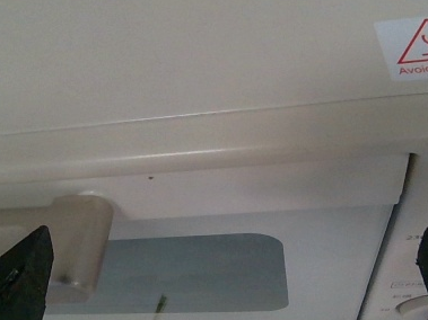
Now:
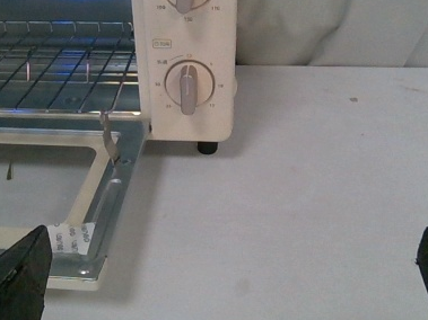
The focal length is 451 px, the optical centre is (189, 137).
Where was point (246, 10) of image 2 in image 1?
hidden
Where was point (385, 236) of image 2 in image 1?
out of view
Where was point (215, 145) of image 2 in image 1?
out of view
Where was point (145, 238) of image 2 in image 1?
out of view
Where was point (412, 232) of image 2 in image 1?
out of view
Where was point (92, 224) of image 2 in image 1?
out of view
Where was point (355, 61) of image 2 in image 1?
out of view
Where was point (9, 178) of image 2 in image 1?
out of view
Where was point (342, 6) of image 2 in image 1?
out of view
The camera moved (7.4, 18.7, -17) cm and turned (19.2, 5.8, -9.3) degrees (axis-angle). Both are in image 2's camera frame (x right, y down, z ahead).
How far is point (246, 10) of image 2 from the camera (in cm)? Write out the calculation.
In image 1: hidden, so can't triangulate
Estimated depth ≈ 51.3 cm
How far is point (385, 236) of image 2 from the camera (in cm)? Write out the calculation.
In image 1: out of view, so can't triangulate
Estimated depth ≈ 31.0 cm
